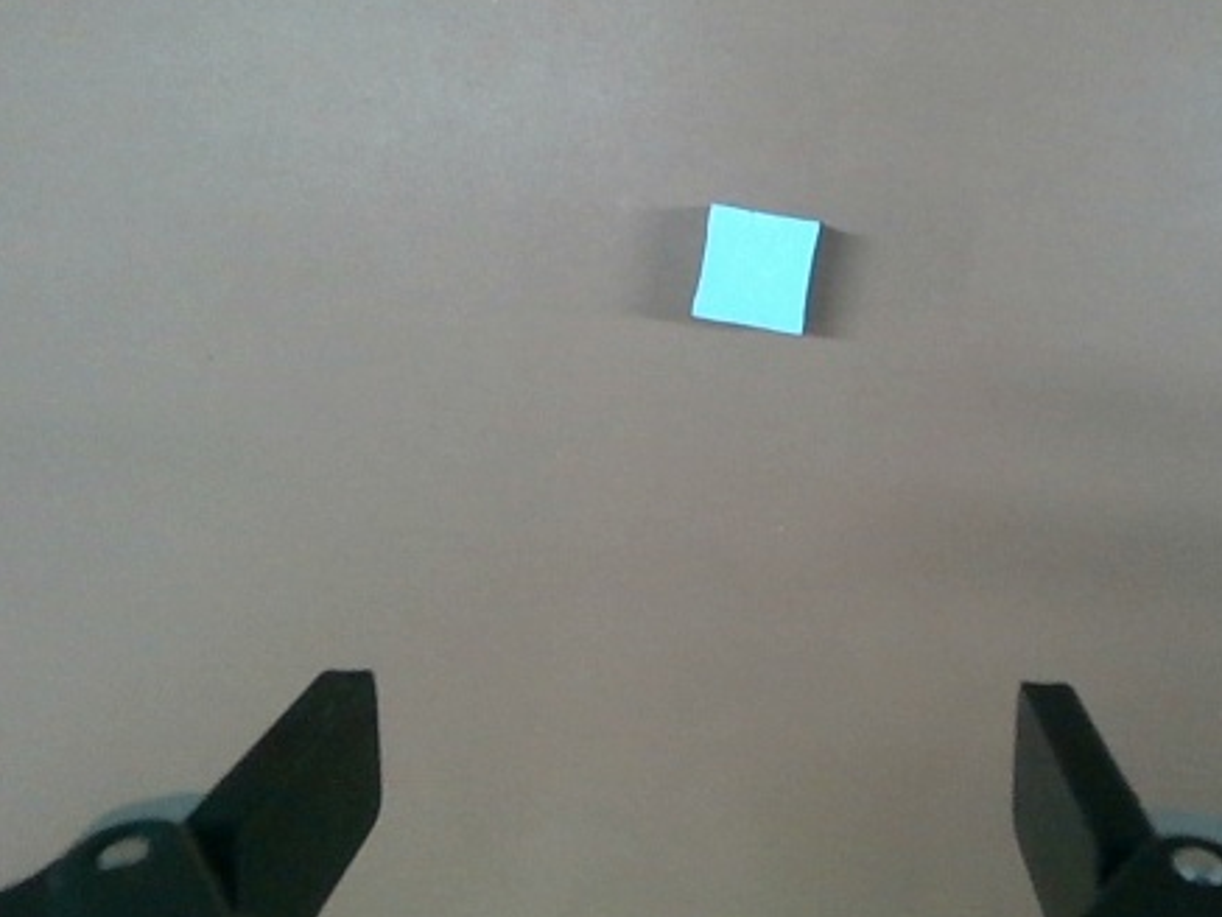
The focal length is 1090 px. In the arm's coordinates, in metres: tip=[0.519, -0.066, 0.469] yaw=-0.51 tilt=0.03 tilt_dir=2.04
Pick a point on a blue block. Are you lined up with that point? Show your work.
Blue block: pixel (762, 264)
Spot straight below the gripper: (770, 380)
Error right in the image: about -0.002 m
Error up in the image: about 0.070 m
Image right, in the arm's axes = (cos(yaw), sin(yaw)) = (cos(-0.51), sin(-0.51)) = (0.873, -0.488)
Image up, in the arm's axes = (-sin(yaw), cos(yaw)) = (0.488, 0.873)
Move = error right * image right + error up * image up = -0.002 * (0.873, -0.488) + 0.070 * (0.488, 0.873) = (0.032, 0.062) m
Goal = tip + move = (0.519, -0.066) + (0.032, 0.062) = (0.551, -0.004) m
Distance to move = sqrt(0.032^2 + 0.062^2) = 0.070 m
Lined up (within 0.02 m)? 0.070 >= 0.02, so no
